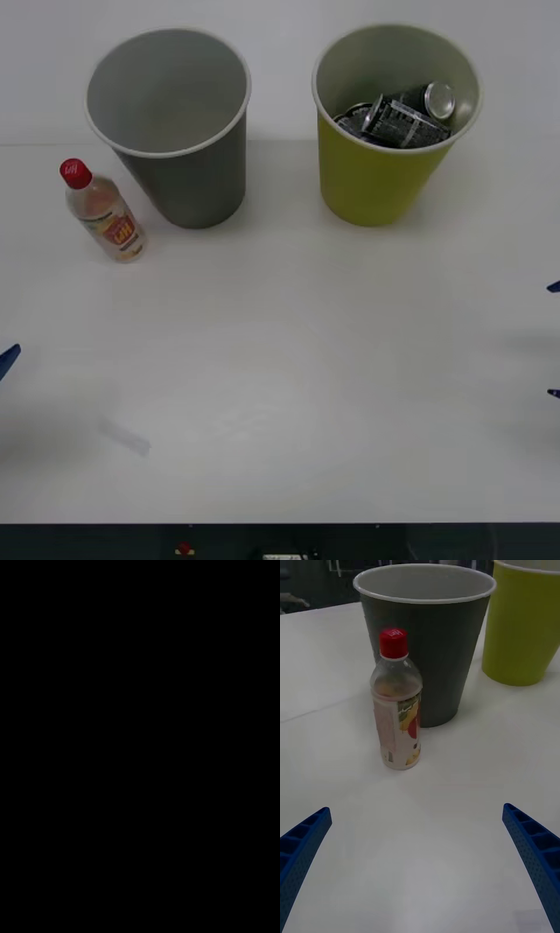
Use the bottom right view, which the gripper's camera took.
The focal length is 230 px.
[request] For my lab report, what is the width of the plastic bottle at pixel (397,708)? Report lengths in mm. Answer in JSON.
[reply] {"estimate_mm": 62}
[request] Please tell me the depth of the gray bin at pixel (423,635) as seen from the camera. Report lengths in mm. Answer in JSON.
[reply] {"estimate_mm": 302}
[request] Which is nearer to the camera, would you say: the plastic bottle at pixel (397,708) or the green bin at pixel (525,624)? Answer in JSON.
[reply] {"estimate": "plastic bottle"}
